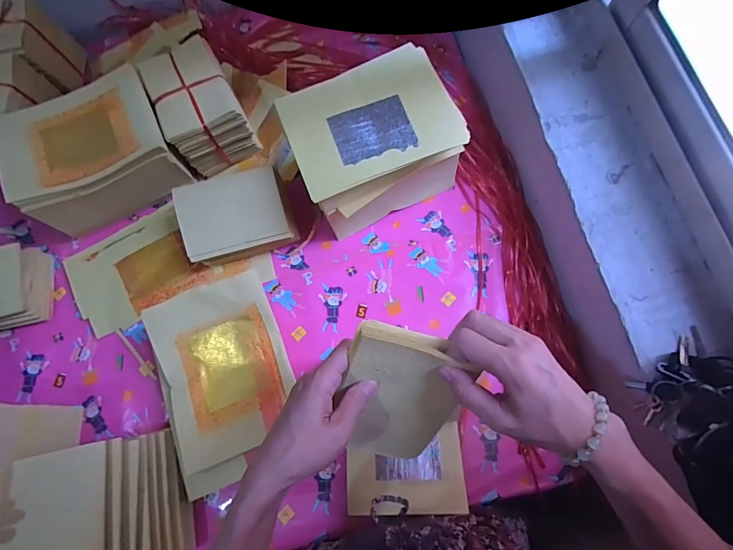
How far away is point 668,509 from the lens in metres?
0.274

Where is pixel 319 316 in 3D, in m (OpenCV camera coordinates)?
(-0.078, 0.068, 0.628)

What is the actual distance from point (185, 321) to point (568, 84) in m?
0.655

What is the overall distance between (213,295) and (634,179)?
601 millimetres

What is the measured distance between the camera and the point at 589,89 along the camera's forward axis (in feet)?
1.847

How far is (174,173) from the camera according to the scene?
0.630 meters

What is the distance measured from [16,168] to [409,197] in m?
0.595

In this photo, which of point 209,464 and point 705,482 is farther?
point 209,464

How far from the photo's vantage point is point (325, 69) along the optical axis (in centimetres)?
72.7

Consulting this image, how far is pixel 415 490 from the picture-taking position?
0.502 m

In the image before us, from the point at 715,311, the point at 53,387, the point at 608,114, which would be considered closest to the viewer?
the point at 715,311

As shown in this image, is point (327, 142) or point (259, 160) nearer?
point (327, 142)

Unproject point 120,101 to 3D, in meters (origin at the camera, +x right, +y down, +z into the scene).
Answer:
(-0.388, -0.274, 0.600)

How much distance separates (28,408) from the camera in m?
0.502

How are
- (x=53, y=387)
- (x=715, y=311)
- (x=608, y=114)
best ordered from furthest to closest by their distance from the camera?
(x=53, y=387) > (x=608, y=114) > (x=715, y=311)

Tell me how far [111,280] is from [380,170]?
0.490 m

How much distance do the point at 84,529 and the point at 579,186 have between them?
75.9cm

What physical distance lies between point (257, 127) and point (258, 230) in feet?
0.785

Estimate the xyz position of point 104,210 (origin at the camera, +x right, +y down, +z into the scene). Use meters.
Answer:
(-0.440, -0.109, 0.641)

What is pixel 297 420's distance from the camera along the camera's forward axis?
299 mm

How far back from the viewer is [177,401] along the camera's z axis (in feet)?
1.675

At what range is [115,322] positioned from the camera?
0.625 metres

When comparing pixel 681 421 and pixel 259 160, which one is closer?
pixel 681 421
